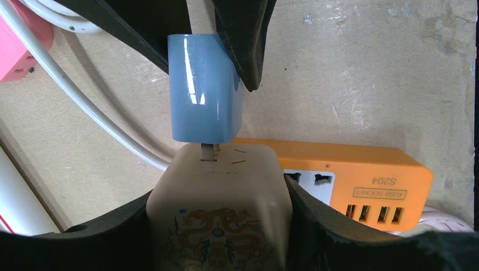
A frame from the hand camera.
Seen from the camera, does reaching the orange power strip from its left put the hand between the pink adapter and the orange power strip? yes
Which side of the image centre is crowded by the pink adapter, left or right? left
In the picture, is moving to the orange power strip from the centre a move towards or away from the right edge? towards
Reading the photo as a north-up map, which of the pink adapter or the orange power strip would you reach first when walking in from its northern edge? the pink adapter
